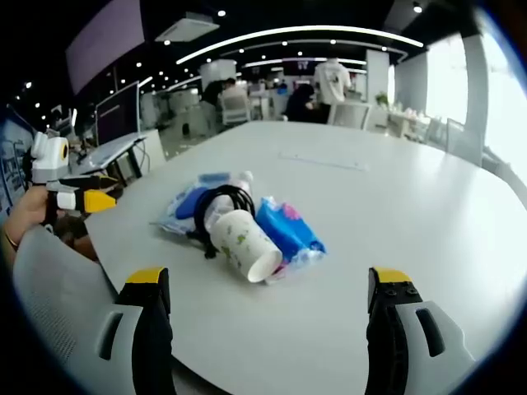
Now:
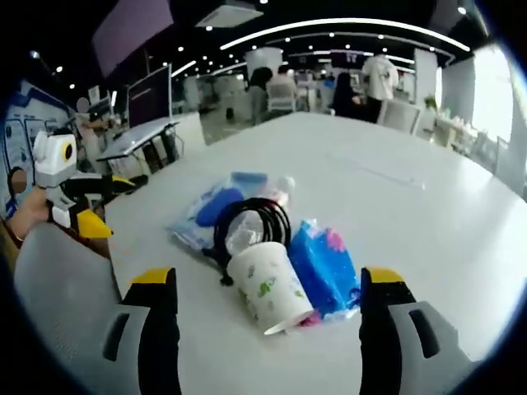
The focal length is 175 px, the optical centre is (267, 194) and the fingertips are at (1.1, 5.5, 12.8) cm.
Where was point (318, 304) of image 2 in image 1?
[285, 253]
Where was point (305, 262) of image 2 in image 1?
[270, 226]
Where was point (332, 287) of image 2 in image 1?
[293, 238]
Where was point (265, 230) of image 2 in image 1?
[235, 207]
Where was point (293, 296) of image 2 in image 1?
[263, 241]
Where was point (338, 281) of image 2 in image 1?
[298, 235]
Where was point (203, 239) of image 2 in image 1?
[185, 227]
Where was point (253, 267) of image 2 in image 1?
[230, 227]
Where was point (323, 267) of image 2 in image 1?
[284, 228]
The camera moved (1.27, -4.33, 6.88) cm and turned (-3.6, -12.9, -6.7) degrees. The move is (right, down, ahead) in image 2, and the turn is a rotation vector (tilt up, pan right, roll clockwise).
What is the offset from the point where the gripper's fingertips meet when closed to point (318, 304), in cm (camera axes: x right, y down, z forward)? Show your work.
Same point in image 1: (285, 253)
Lens distortion: too large to triangulate
Depth ≈ 14.7 cm
Right of the camera ≈ 5.2 cm
Down from the camera ≈ 11.3 cm
Offset = (right, down, depth) − fingertips = (5.2, 11.3, 14.7) − (1.1, 5.5, 12.8) = (4.1, 5.8, 1.9) cm
Between the fingers? no
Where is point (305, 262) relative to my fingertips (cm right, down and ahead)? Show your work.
Same point in image 1: (270, 226)
Lens distortion: too large to triangulate
Depth ≈ 18.8 cm
Right of the camera ≈ 4.5 cm
Down from the camera ≈ 8.0 cm
Offset = (right, down, depth) − fingertips = (4.5, 8.0, 18.8) − (1.1, 5.5, 12.8) = (3.4, 2.5, 6.0) cm
Between the fingers? no
